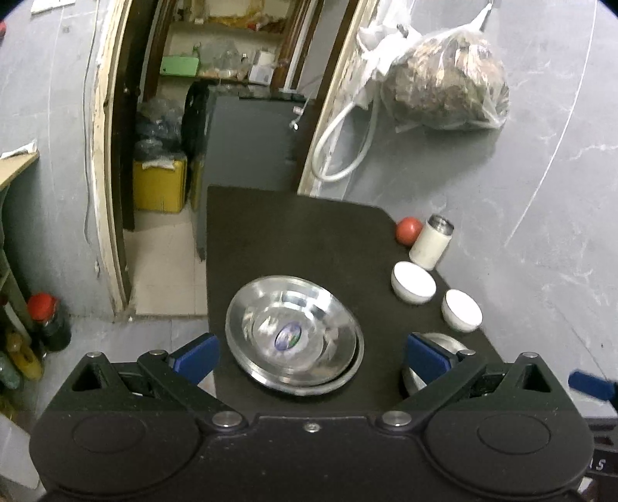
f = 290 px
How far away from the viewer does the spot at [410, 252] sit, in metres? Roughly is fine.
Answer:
approx. 0.63 metres
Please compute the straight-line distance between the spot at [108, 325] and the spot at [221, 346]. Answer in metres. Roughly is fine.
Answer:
approx. 1.07 metres
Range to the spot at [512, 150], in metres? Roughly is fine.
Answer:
approx. 0.42 metres
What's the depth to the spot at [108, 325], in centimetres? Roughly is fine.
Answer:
approx. 101 centimetres
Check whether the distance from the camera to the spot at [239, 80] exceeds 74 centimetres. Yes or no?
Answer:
yes
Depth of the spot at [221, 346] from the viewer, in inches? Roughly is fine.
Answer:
approx. 12 inches
